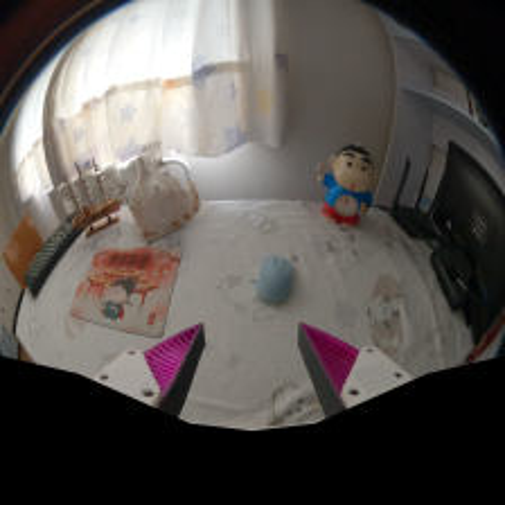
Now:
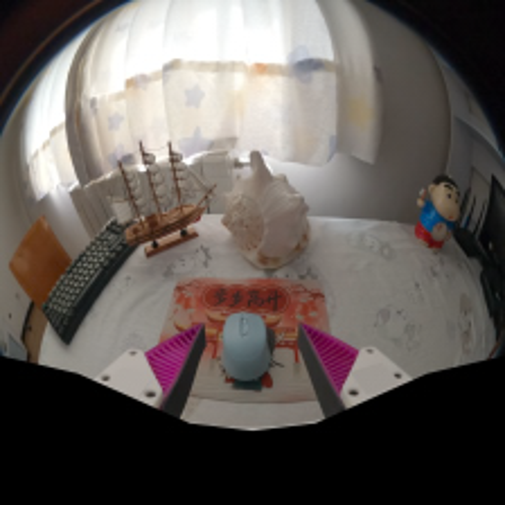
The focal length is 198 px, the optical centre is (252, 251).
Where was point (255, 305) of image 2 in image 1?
[131, 264]
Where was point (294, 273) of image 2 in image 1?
[165, 243]
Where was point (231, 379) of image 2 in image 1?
[103, 310]
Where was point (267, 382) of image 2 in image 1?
[121, 314]
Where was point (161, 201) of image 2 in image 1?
[91, 198]
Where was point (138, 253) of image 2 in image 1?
[82, 235]
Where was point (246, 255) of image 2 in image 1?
[139, 232]
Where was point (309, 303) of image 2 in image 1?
[166, 264]
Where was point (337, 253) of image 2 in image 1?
[210, 228]
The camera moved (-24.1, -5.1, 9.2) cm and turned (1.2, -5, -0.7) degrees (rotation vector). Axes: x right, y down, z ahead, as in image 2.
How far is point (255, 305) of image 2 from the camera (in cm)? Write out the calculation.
Match in image 1: (131, 264)
Lens distortion: too large to triangulate
Depth by eye: about 30.8 cm
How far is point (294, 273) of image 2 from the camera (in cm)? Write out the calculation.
Match in image 1: (165, 243)
Lens distortion: too large to triangulate
Depth by eye: about 35.6 cm
